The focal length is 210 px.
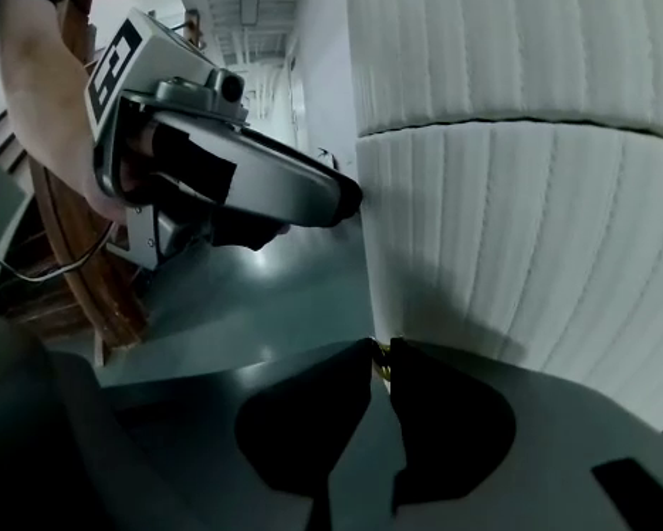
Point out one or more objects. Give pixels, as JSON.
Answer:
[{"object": "small brass knob", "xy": [381, 362]}]

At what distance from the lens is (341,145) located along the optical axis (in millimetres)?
1643

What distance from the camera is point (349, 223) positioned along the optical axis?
1.457m

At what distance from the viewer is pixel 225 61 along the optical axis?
305.6 cm

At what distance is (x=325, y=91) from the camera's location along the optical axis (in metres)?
1.622

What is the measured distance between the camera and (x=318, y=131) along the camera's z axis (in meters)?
2.137

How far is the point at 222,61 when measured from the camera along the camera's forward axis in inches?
119.11
